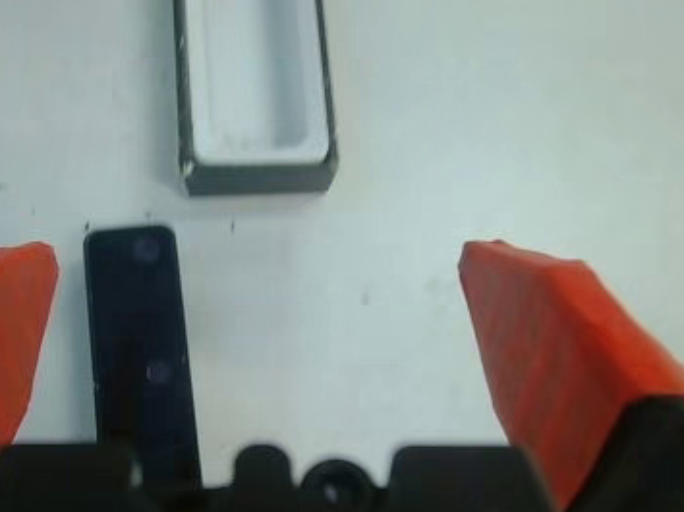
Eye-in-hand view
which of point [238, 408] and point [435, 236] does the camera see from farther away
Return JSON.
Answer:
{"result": "point [435, 236]"}
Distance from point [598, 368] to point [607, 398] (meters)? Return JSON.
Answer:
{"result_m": 0.005}
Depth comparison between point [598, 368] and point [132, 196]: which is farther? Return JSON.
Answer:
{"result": "point [132, 196]"}
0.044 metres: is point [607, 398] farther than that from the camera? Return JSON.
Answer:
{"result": true}
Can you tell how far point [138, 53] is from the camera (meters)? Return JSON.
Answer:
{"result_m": 0.196}
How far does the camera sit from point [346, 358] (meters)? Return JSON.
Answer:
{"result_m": 0.180}
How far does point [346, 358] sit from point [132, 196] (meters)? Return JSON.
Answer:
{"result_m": 0.086}
